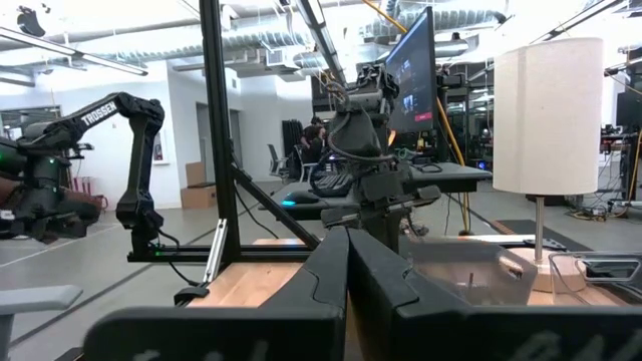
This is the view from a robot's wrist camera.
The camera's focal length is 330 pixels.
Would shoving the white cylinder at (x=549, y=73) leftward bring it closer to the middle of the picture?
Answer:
Yes
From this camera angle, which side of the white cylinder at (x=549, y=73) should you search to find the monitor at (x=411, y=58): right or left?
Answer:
Left
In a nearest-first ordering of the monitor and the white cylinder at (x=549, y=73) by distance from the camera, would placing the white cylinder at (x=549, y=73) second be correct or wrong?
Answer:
Wrong
